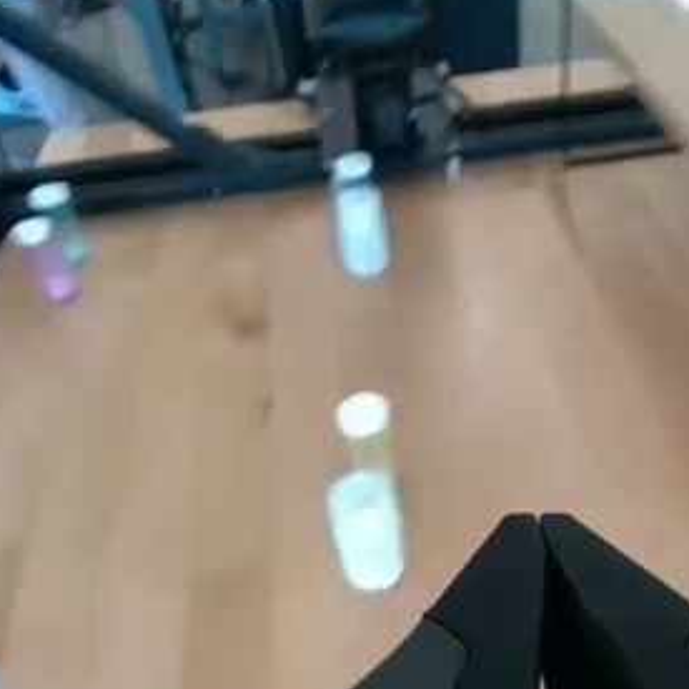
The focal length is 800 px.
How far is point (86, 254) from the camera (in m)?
0.68
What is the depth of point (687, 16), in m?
0.59
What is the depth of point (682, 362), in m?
0.54
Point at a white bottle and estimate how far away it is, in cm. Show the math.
Position in the image: (359, 209)
Edge pixels: (351, 153), (367, 277)
Size in pixels = sqrt((367 - 351)**2 + (277 - 153)**2) = 125 px
True size ~ 10.0 cm
Depth = focal length * true size / size in pixels = 800 * 10.0 / 125 = 64.0 cm
